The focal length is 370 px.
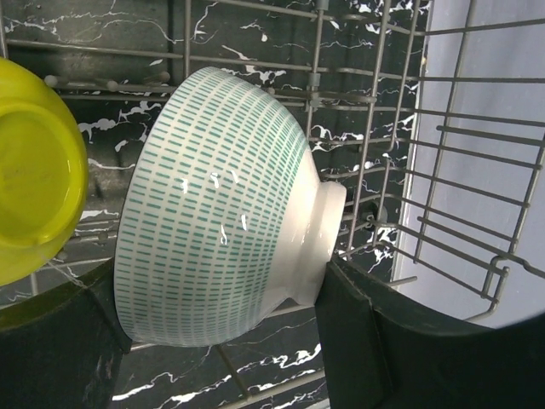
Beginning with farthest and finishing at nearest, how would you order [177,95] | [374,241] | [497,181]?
[374,241]
[497,181]
[177,95]

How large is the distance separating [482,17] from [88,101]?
37.0cm

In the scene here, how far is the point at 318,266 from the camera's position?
0.401 feet

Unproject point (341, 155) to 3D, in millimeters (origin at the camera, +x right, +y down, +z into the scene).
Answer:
(72, -52, 399)

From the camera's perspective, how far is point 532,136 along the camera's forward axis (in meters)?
0.351

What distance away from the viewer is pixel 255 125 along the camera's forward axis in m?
0.117

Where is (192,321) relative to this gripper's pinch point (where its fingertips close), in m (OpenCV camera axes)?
(-0.006, 0.018, -0.034)

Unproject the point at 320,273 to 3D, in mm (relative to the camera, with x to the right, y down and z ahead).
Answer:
(15, 23, 121)

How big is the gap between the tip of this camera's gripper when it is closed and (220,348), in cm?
28.0

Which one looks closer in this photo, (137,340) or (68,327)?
(68,327)

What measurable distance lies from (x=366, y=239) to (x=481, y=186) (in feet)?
0.448

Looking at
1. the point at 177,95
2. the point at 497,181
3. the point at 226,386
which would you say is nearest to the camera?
the point at 177,95

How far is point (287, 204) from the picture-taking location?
12.0 cm

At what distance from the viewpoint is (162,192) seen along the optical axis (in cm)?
10.1

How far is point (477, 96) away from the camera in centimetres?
39.3

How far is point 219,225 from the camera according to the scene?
0.350ft

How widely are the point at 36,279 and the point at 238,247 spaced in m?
0.251

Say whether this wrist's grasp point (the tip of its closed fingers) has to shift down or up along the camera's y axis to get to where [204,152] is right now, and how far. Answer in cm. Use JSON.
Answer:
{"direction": "up", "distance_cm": 3.4}

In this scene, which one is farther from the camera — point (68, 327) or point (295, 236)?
point (295, 236)

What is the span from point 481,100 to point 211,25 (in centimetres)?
28.2

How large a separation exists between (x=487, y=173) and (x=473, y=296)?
14.4 cm

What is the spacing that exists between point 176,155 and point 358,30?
317 millimetres

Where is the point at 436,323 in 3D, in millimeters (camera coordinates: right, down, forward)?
(31, 22, 71)

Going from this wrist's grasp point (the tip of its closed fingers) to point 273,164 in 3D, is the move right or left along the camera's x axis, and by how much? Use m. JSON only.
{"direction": "right", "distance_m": 0.019}

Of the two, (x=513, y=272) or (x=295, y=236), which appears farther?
(x=513, y=272)

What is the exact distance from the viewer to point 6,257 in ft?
0.447

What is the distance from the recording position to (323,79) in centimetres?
35.8
